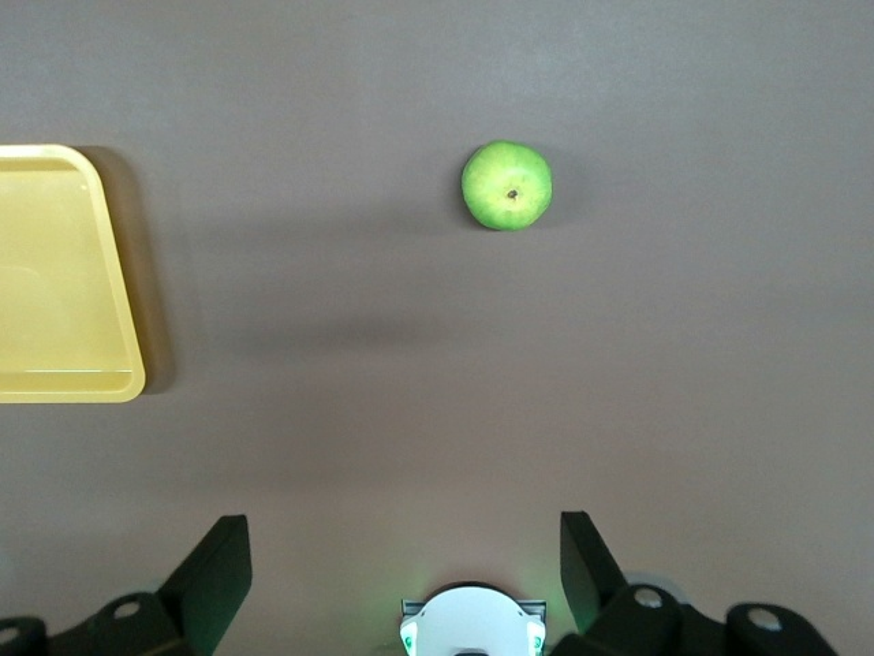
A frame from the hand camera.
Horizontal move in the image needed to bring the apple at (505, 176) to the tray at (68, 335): left.
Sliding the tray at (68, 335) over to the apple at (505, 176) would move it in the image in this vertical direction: up.
